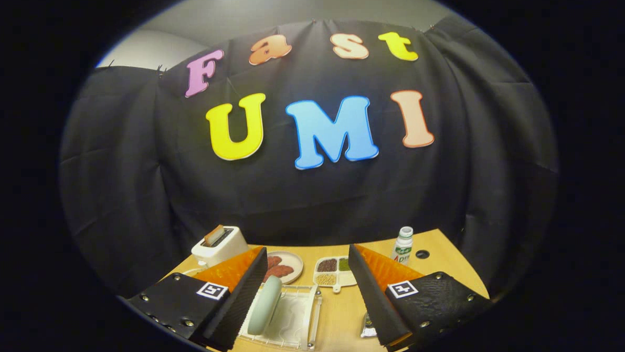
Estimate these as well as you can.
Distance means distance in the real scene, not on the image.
| the spot at (358, 155) → the spot at (334, 76) length | 0.393m |
| distance from camera to the spot at (192, 220) | 0.752m |
| real distance the spot at (191, 142) to the spot at (192, 255) | 0.613m |
| real distance the spot at (270, 97) to the spot at (409, 155) | 0.638m |
| camera range to the spot at (409, 155) | 0.639m |
| the spot at (270, 97) distance to camera | 0.625m |
| camera range to the spot at (191, 142) | 0.669m |
